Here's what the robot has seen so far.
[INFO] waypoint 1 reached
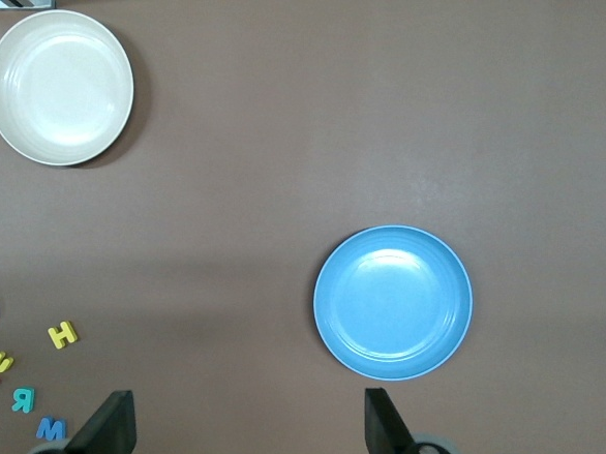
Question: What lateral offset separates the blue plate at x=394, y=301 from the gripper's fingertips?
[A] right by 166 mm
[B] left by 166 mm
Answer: A

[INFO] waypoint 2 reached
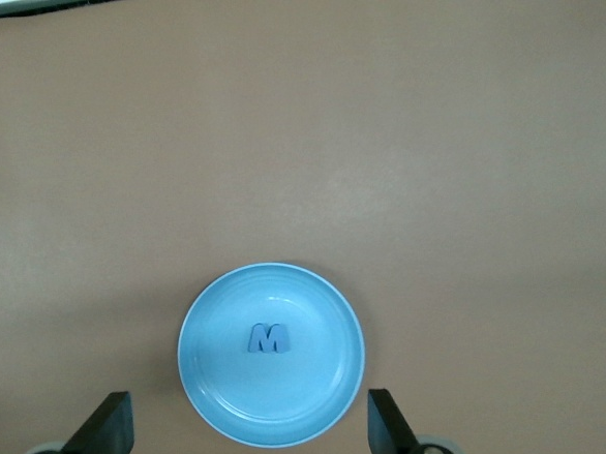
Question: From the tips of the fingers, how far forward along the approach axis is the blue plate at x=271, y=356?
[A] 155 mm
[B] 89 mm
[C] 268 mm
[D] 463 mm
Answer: C

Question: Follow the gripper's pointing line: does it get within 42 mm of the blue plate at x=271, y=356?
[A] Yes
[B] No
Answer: B

